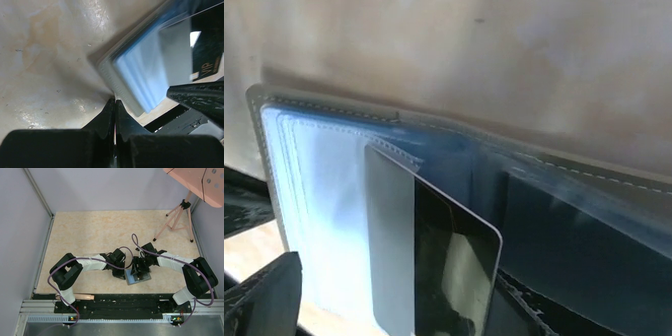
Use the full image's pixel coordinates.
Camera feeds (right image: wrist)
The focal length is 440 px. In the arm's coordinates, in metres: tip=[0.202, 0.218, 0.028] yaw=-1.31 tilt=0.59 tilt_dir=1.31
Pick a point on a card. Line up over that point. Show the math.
Card: at (454, 278)
Going straight down, the gripper lands at: (384, 259)
Error right in the picture: about 0.028 m
Error up in the picture: about 0.013 m, ignoring height (the point only appears below the landing spot because of the viewpoint)
Picture right, in the arm's axes = (cos(yaw), sin(yaw)) = (cos(-1.31), sin(-1.31)) = (0.258, -0.966)
Picture up, in the arm's axes = (-sin(yaw), cos(yaw)) = (0.966, 0.258)
Move = error right * picture right + error up * picture up = 0.028 * (0.258, -0.966) + 0.013 * (0.966, 0.258) = (0.020, -0.024) m
Goal = tip + move = (0.202, 0.218) + (0.020, -0.024) = (0.222, 0.194) m
Length of the move = sqrt(0.020^2 + (-0.024)^2) = 0.031 m
Already lined up (within 0.02 m)? 0.031 >= 0.02, so no
